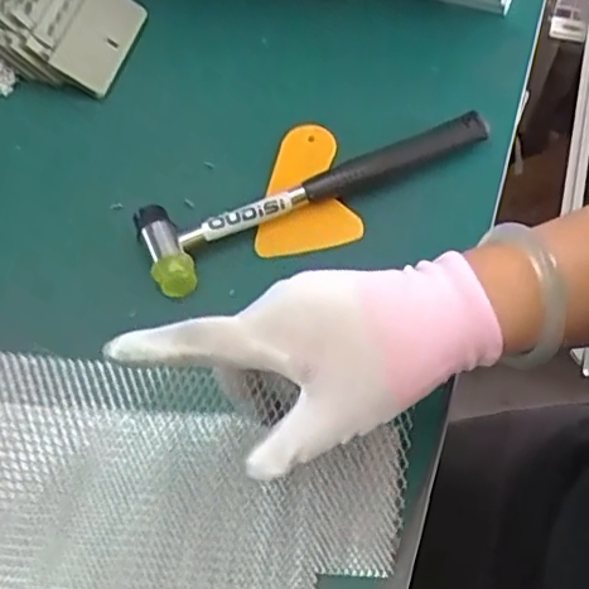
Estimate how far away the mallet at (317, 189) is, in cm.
49.6
